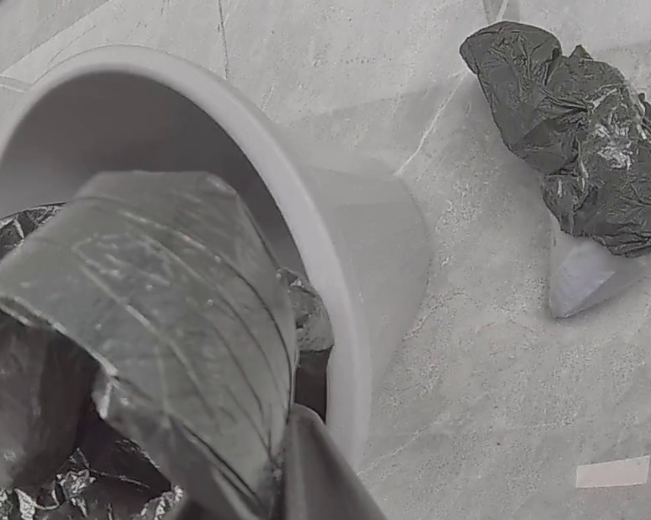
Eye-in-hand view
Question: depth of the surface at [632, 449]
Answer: 30.5 centimetres

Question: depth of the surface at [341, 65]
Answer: 34.6 centimetres

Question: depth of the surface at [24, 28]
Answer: 52.2 centimetres

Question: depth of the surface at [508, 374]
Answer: 33.7 centimetres

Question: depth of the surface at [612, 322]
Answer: 30.0 centimetres

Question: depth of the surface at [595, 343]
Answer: 30.7 centimetres

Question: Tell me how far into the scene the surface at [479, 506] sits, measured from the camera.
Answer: 36.1 centimetres

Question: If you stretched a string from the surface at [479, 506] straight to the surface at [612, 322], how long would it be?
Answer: 19.2 centimetres

